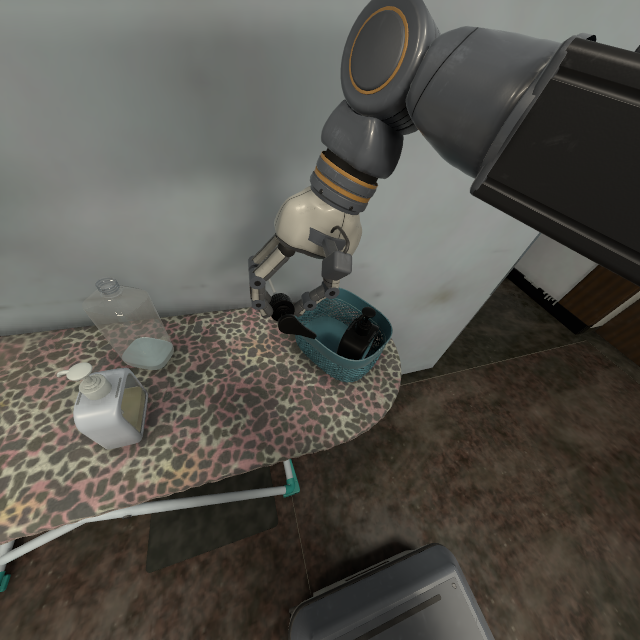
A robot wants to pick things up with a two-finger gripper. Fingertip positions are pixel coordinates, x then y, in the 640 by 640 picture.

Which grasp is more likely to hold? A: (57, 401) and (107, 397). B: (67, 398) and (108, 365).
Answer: B

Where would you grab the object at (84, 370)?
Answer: [[71, 395], [102, 367]]

